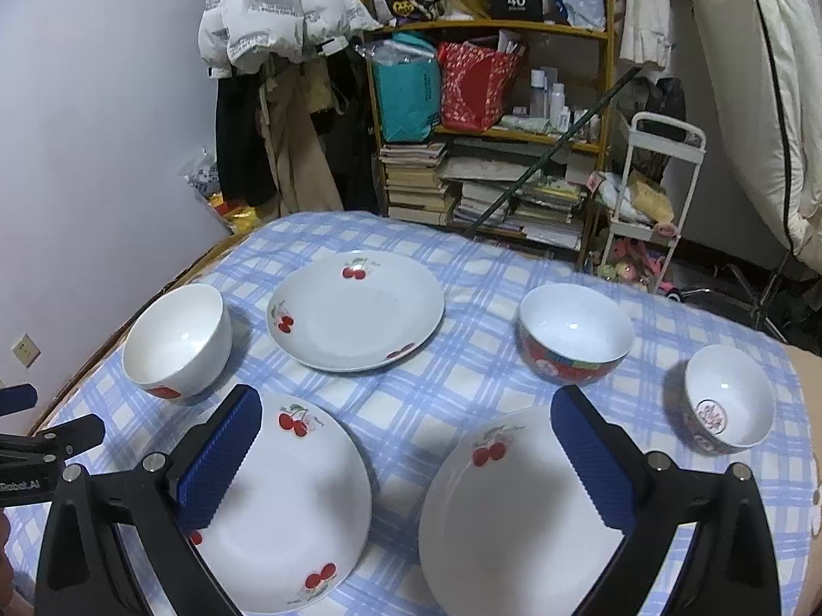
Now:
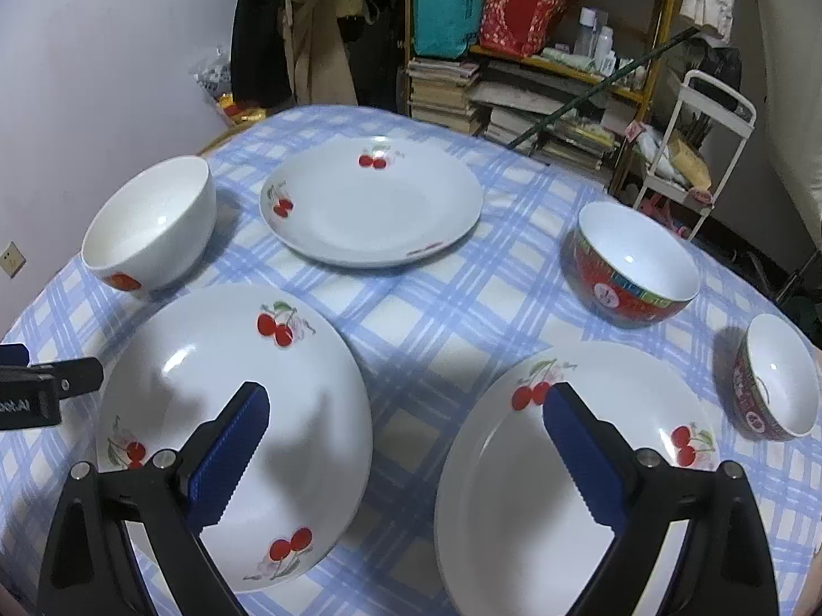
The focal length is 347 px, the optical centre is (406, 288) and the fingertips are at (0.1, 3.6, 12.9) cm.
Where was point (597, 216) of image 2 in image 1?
[538, 300]
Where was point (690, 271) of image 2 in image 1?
[625, 328]
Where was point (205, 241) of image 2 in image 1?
[227, 356]
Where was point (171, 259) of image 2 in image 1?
[203, 374]
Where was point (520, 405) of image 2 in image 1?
[480, 462]
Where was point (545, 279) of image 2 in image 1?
[500, 359]
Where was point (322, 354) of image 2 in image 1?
[329, 440]
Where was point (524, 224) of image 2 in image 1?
[482, 314]
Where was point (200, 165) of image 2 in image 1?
[214, 294]
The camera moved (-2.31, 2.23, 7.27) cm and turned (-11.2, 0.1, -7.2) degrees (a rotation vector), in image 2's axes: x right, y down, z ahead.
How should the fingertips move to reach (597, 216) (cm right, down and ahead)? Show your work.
Same point in image 1: (538, 300)
Lens distortion: too large to triangulate
Depth ≈ 24.5 cm
Right of the camera ≈ 15.4 cm
Down from the camera ≈ -5.8 cm
From the fingertips = (right, down, depth) - fingertips = (15.4, -5.8, 24.5) - (0.1, 3.6, 12.9) = (15.3, -9.4, 11.6) cm
Between the fingers? no
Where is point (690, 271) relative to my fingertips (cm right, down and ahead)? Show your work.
Same point in image 1: (625, 328)
Lens distortion: too large to triangulate
Depth ≈ 20.7 cm
Right of the camera ≈ 22.6 cm
Down from the camera ≈ -1.4 cm
From the fingertips = (right, down, depth) - fingertips = (22.6, -1.4, 20.7) - (0.1, 3.6, 12.9) = (22.5, -5.0, 7.8) cm
Between the fingers? no
